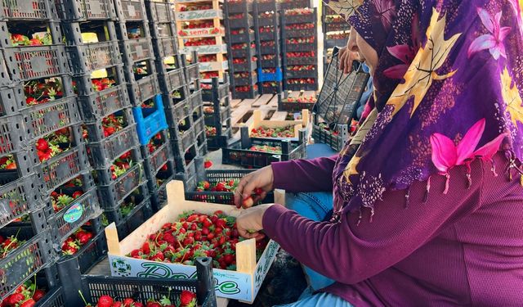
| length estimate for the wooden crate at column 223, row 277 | 45 cm |
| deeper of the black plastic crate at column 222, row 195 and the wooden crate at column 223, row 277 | the black plastic crate |
